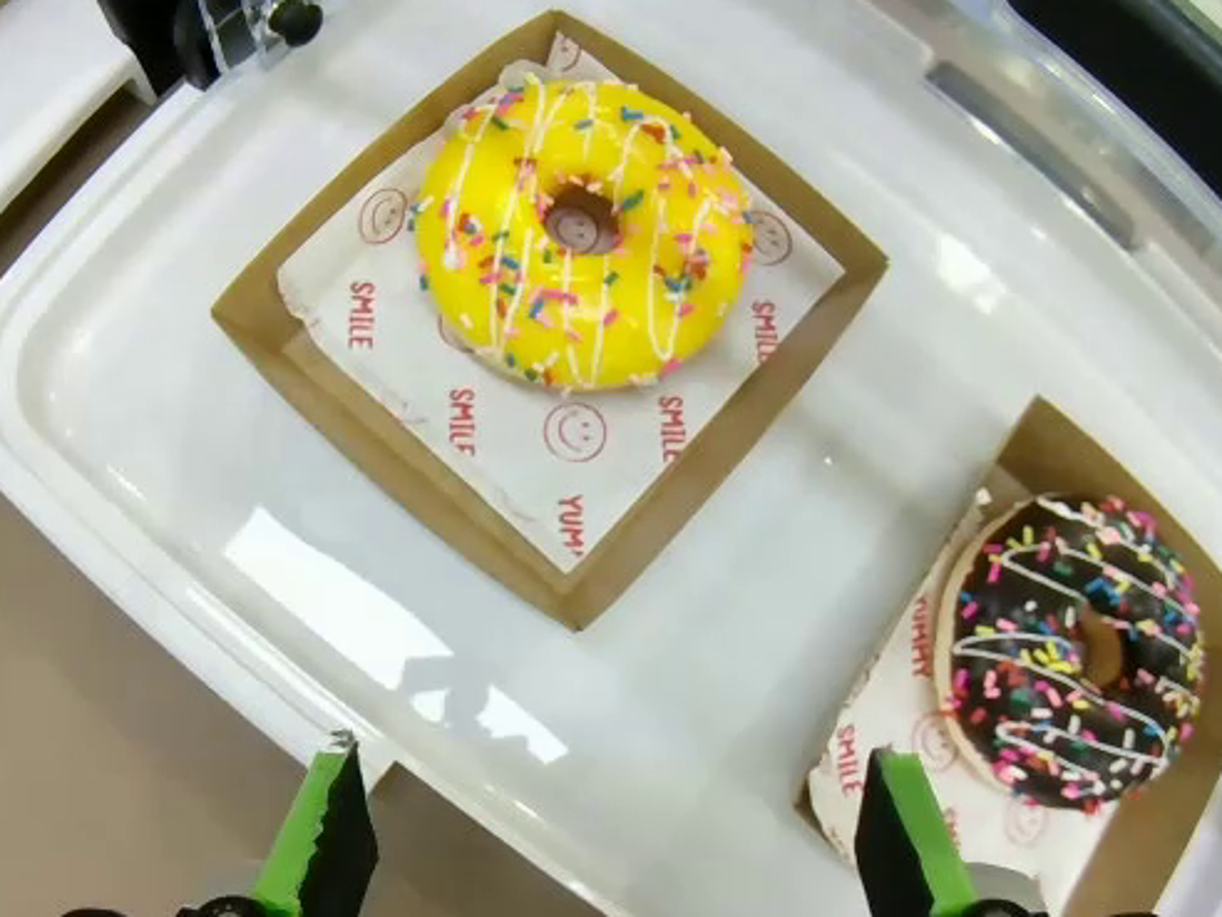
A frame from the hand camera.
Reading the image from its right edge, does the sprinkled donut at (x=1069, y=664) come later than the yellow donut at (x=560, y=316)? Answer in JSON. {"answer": "no"}
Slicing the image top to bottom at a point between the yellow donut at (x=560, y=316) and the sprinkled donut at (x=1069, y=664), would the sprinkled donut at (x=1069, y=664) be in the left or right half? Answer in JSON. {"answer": "right"}
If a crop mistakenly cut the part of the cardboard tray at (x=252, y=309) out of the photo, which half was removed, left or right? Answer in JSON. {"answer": "left"}
